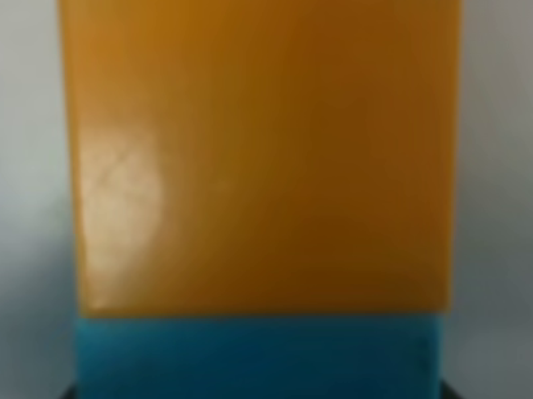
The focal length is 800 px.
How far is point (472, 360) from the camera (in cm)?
12.6
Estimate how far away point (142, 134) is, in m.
0.09
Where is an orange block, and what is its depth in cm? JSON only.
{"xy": [261, 74], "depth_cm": 8.6}
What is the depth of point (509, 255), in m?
0.12
